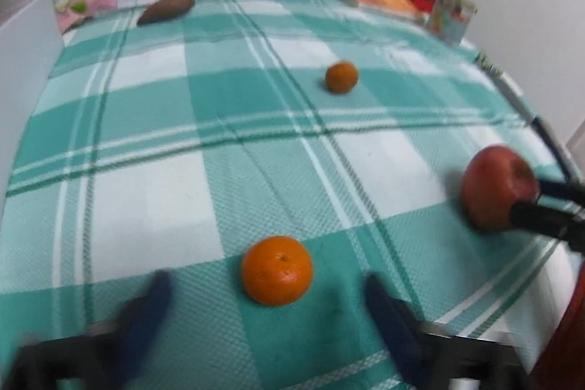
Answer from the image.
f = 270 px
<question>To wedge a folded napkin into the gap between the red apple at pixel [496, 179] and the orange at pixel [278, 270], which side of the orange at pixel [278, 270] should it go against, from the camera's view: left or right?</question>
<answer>right</answer>
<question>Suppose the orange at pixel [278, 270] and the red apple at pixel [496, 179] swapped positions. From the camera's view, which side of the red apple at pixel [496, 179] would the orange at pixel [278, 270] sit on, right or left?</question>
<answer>right</answer>
